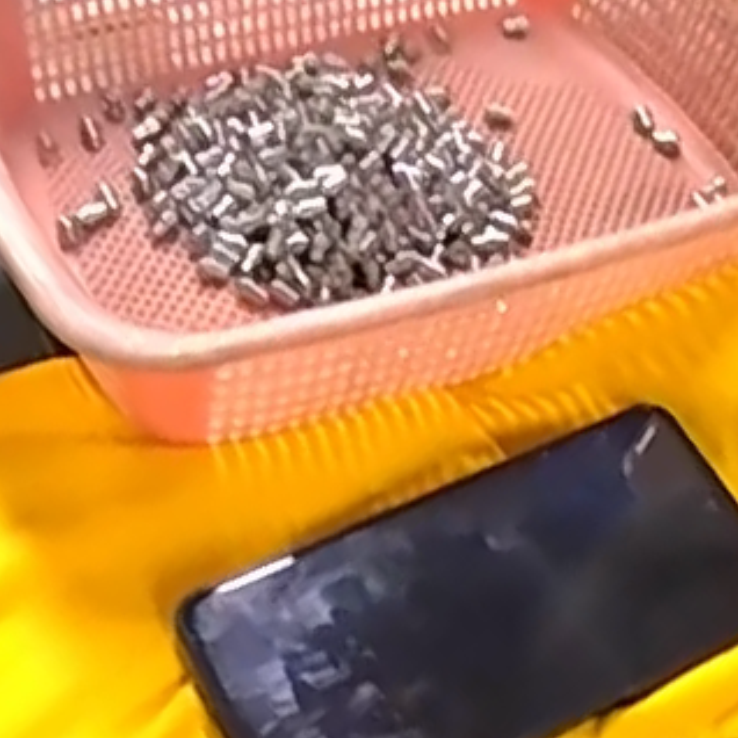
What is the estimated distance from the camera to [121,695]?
13.75 inches

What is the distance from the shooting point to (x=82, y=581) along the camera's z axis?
36.6cm

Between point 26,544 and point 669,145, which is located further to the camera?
point 669,145

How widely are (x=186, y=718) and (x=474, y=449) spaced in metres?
0.121

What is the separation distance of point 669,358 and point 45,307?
0.189 metres

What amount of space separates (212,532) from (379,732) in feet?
0.249

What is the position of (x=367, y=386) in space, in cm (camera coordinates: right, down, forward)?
(0.0, 0.5, 39.6)

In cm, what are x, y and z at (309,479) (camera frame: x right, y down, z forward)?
(-1.7, 3.2, 38.6)

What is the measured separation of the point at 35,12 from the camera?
1.551ft

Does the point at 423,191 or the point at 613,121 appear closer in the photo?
the point at 423,191

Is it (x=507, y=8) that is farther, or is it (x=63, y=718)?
(x=507, y=8)

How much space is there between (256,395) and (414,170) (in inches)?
4.96

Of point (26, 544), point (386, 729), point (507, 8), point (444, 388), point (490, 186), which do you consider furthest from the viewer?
point (507, 8)

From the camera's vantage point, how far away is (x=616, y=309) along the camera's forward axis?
0.418 metres

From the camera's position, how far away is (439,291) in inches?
13.99

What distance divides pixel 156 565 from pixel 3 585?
42 mm

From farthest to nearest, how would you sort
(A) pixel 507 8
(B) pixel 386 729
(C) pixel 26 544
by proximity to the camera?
(A) pixel 507 8 > (C) pixel 26 544 > (B) pixel 386 729

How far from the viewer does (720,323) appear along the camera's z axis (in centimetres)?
40.7

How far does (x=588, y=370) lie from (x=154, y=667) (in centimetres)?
16.3

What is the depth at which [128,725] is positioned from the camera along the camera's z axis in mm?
345

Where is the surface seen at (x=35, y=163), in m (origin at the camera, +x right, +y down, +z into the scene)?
(-0.119, -0.073, 0.473)

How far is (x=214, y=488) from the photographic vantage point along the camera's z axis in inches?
15.03

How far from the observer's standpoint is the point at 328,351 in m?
0.367
